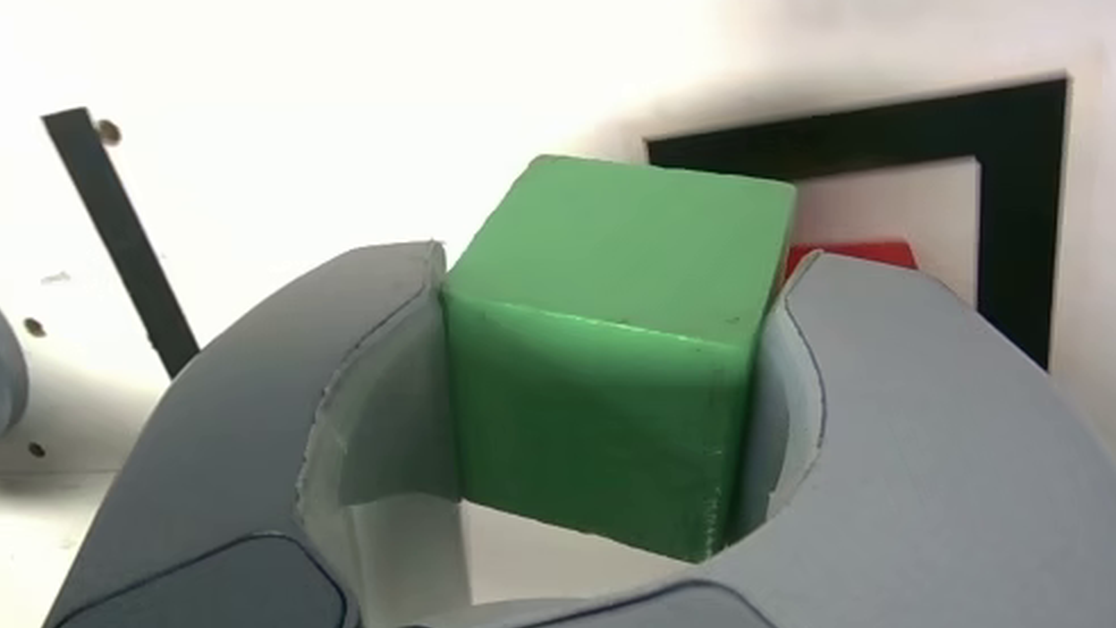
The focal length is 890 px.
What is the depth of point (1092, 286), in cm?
22.5
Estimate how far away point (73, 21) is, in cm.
26.9
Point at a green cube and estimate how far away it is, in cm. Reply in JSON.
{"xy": [609, 298], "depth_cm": 10.6}
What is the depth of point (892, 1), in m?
0.20
